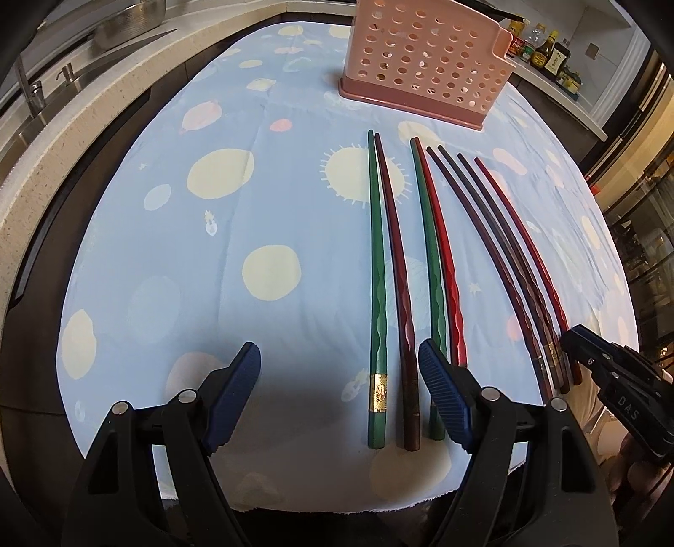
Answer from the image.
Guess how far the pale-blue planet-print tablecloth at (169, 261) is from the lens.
13.4 centimetres
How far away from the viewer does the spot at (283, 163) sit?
17.7 centimetres
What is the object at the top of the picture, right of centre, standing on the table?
A pink basket with holes
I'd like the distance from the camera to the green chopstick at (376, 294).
14.3 centimetres
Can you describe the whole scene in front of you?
Green, red and dark brown chopsticks are laid out lengthwise on a covered table, with a pink perforated basket standing beyond them. My two black gripper fingers reach in from the bottom, and another black gripper is visible at the right edge. Kitchen counters run along the sides, with a sink on the left and bottles in the background on the right.
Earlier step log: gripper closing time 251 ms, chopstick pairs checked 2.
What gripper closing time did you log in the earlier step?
The gripper closing time I logged was 251 ms.
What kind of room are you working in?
A kitchen
